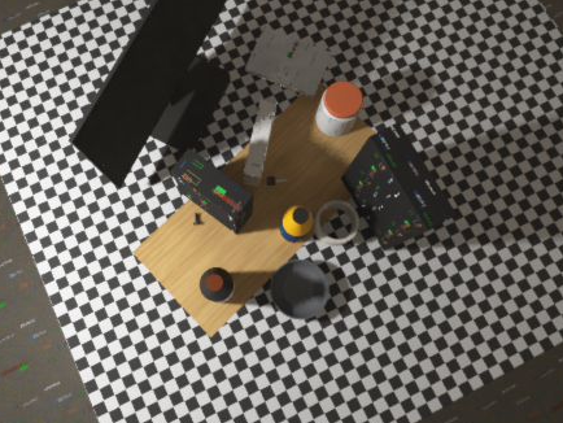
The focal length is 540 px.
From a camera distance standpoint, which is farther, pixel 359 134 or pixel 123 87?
pixel 359 134

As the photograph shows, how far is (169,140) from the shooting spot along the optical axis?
119.1 cm

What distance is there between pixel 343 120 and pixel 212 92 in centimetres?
31.3

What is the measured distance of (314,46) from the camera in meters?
1.25

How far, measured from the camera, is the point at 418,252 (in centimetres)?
119.0

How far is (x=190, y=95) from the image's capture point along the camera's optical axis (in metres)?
1.21

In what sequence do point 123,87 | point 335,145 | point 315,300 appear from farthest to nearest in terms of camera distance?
point 335,145
point 315,300
point 123,87

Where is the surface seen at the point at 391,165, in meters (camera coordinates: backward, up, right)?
(-0.916, 0.078, 0.183)

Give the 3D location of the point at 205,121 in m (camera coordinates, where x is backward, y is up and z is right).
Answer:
(-1.204, 0.204, -0.172)

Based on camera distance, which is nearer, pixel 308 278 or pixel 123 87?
pixel 123 87

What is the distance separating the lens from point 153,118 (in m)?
1.09

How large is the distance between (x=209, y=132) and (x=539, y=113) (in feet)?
2.48

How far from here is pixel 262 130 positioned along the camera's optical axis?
1.13 meters

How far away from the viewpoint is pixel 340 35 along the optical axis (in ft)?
4.18

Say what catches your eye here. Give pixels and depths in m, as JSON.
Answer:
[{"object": "box", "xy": [395, 188], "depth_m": 0.936}, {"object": "book", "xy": [288, 61], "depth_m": 1.235}, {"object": "bottle", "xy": [217, 284], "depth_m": 0.961}]

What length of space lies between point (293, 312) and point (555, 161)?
68.0 cm

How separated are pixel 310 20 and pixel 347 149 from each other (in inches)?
13.10

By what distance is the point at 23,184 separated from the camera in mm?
1162
